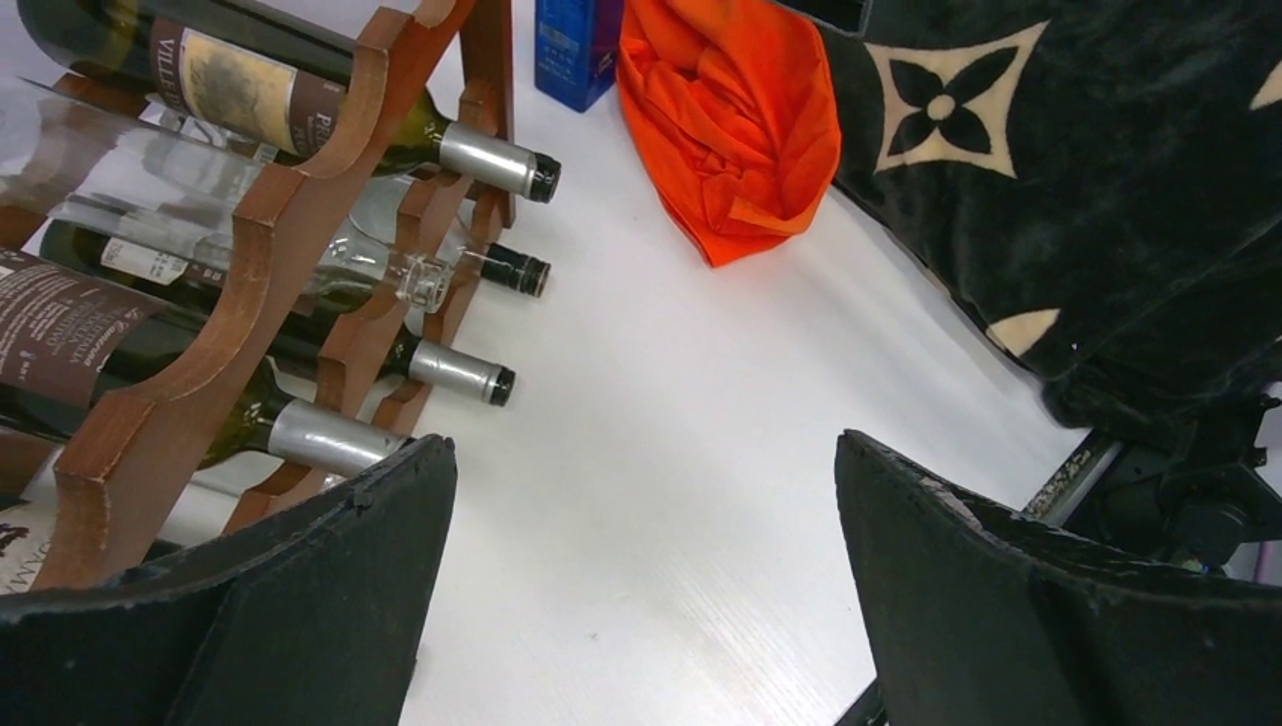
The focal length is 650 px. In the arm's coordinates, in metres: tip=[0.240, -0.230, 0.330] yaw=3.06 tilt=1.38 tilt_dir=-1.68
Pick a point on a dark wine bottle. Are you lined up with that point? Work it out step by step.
Dark wine bottle: at (100, 256)
Going straight down, the gripper lands at: (575, 620)
Offset right in the picture ≈ -0.292 m
Offset up in the picture ≈ 0.183 m
Picture right, in the arm's axes = (cos(yaw), sin(yaw)) = (cos(3.06), sin(3.06)) = (-0.997, 0.082)
Picture up, in the arm's axes = (-sin(yaw), cos(yaw)) = (-0.082, -0.997)
Move = offset right × picture right + offset up × picture up = -0.292 × (-0.997, 0.082) + 0.183 × (-0.082, -0.997) = (0.276, -0.206) m
Goal = tip + move = (0.240, -0.230) + (0.276, -0.206) = (0.516, -0.436) m
Distance to move = √(0.276² + (-0.206)²) = 0.344 m
Lined up (within 0.02 m)? 0.344 ≥ 0.02, so no
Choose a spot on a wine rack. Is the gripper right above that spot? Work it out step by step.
Wine rack: at (135, 449)
Going straight down, the gripper lands at: (575, 620)
Offset right in the picture ≈ -0.145 m
Offset up in the picture ≈ 0.015 m
Picture right, in the arm's axes = (cos(yaw), sin(yaw)) = (cos(3.06), sin(3.06)) = (-0.997, 0.082)
Picture up, in the arm's axes = (-sin(yaw), cos(yaw)) = (-0.082, -0.997)
Move = offset right × picture right + offset up × picture up = -0.145 × (-0.997, 0.082) + 0.015 × (-0.082, -0.997) = (0.143, -0.027) m
Goal = tip + move = (0.240, -0.230) + (0.143, -0.027) = (0.383, -0.257) m
Distance to move = √(0.143² + (-0.027)²) = 0.146 m
Lined up (within 0.02 m)? 0.146 ≥ 0.02, so no
